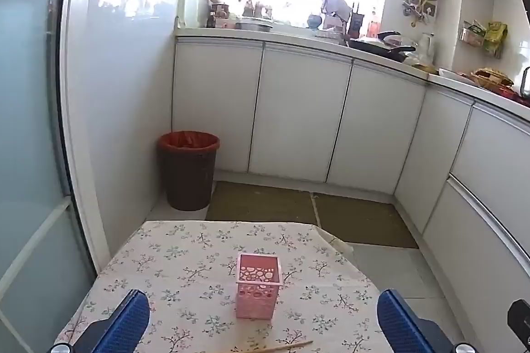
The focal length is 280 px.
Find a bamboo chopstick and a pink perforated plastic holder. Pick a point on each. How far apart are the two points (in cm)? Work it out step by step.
Bamboo chopstick: pixel (278, 348), depth ≈ 44.8 cm
Pink perforated plastic holder: pixel (258, 272), depth ≈ 51.0 cm
Gap in the image plane ≈ 13.0 cm
Depth gap = 51.0 - 44.8 = 6.2 cm
Straight-line distance = sqrt(gap in the image plane^2 + depth gap^2) = sqrt(13.0^2 + 6.2^2) = 14.4 cm
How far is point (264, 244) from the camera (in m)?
0.68
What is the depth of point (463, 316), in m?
0.78
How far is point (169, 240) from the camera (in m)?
0.65
